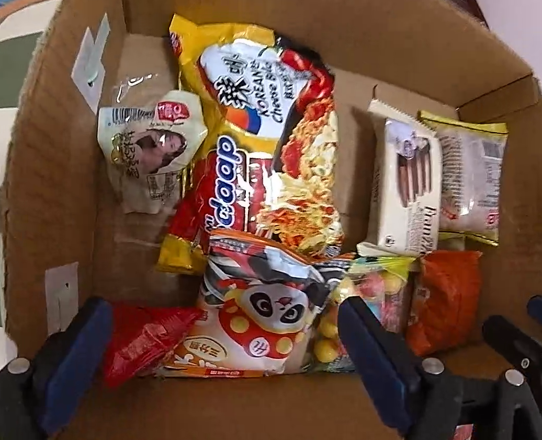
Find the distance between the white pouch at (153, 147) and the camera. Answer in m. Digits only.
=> 0.160
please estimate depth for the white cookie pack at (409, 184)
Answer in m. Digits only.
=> 0.218
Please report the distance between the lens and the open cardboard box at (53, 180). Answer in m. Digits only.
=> 0.111
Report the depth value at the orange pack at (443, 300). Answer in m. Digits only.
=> 0.218
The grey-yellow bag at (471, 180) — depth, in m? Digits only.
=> 0.221
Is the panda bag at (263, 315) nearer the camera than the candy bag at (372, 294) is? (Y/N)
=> Y.
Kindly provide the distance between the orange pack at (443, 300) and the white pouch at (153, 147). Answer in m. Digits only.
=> 0.228
